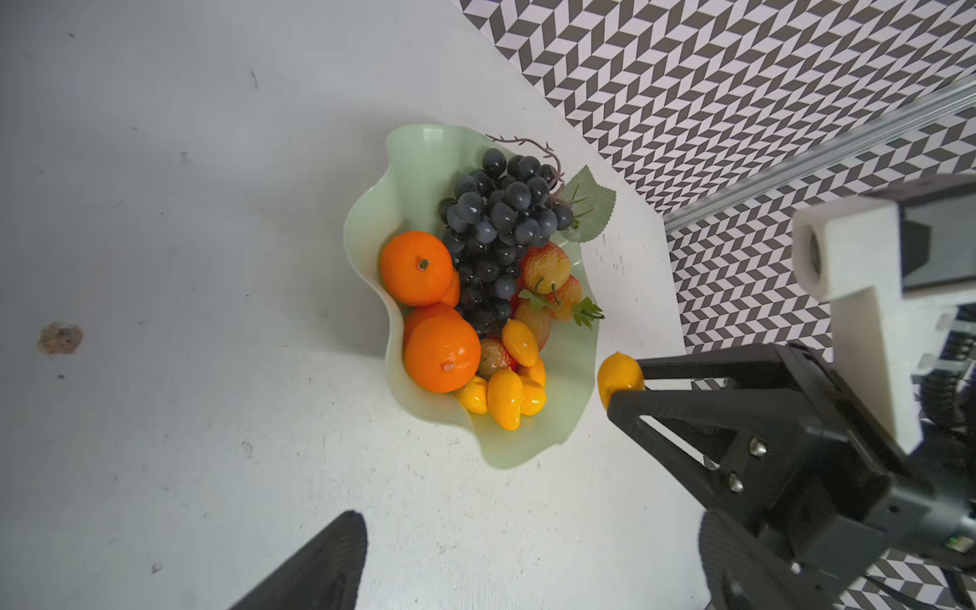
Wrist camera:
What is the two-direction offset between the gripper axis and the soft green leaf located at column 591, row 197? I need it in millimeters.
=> Right by 65 millimeters; up by 47 millimeters.
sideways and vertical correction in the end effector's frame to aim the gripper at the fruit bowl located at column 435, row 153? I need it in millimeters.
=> Left by 52 millimeters; up by 80 millimeters.
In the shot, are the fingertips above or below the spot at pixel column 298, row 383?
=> Below.
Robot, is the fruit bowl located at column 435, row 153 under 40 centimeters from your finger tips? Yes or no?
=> Yes.
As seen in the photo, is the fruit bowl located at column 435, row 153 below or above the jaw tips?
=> Above.
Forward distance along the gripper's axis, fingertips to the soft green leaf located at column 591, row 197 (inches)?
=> About 9.1 inches.
